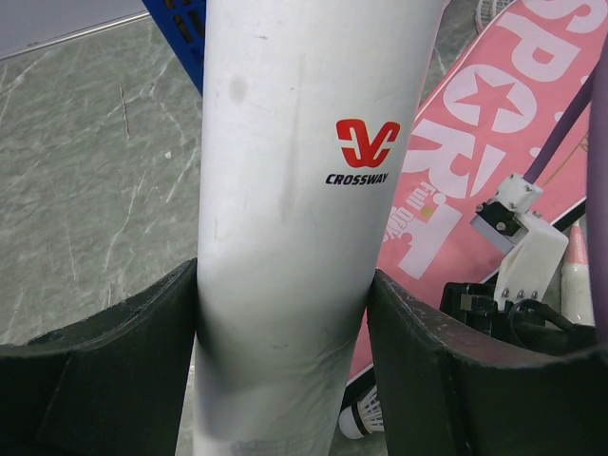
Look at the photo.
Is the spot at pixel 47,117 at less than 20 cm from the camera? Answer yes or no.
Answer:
no
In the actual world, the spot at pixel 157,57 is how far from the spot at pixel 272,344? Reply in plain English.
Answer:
approx 56.1 cm
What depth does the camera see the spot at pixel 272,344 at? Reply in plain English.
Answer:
11.3 cm.
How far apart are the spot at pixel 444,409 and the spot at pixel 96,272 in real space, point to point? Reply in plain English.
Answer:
That's roughly 43.1 cm.
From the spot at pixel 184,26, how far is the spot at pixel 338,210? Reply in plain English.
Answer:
About 37.7 cm.
